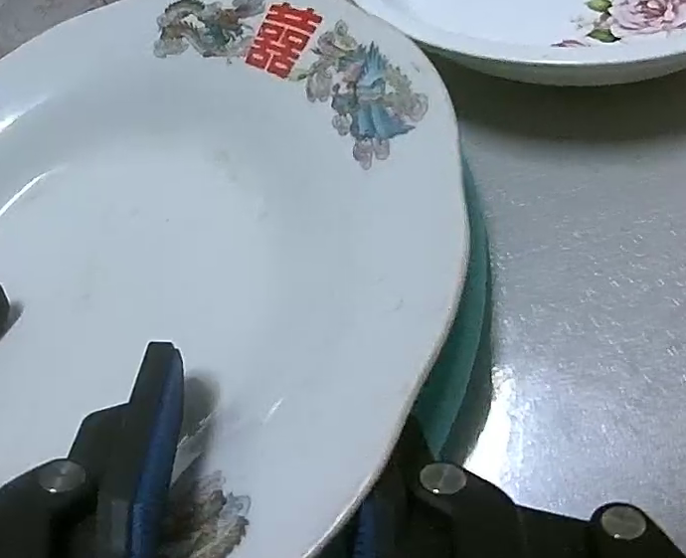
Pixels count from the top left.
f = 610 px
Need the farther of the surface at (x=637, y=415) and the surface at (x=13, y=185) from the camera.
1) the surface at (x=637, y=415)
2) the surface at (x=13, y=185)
2

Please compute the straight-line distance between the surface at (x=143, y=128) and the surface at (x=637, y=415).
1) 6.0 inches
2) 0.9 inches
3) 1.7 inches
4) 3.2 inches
1

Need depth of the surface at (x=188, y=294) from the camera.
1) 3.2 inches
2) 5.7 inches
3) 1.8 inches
2

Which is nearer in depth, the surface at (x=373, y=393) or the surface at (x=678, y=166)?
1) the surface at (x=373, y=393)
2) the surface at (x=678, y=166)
1

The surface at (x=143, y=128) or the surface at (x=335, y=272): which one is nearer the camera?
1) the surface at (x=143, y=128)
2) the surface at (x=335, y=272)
2

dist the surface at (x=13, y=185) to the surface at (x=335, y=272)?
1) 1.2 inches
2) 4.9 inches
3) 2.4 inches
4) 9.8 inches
2

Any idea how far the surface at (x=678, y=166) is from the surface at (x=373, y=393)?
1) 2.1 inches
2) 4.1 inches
2

